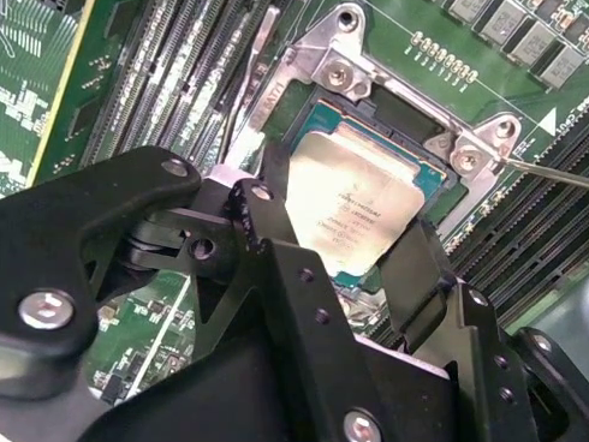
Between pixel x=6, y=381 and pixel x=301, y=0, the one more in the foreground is pixel x=6, y=381.
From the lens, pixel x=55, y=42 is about 14 cm away.
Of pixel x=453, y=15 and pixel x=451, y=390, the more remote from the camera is pixel x=453, y=15.
